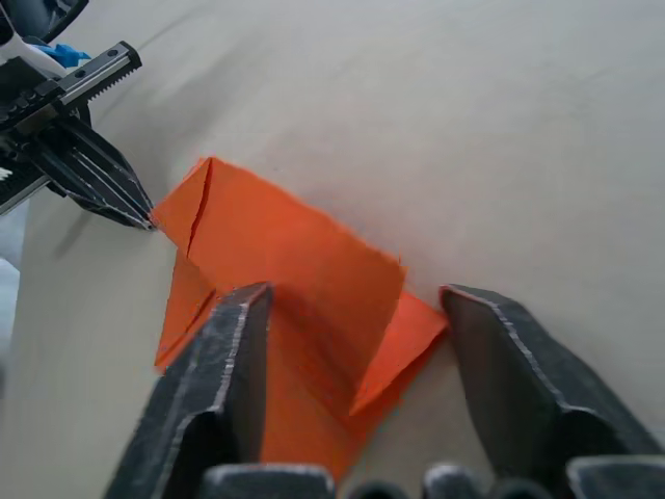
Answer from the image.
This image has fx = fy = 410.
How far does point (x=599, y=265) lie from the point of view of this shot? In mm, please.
93 millimeters

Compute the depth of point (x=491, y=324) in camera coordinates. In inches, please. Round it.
3 inches

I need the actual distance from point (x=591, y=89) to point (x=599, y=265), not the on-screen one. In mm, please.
53 millimeters

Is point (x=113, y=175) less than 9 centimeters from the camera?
no

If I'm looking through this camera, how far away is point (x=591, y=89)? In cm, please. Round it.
11 centimeters

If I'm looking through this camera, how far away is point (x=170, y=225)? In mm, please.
143 millimeters

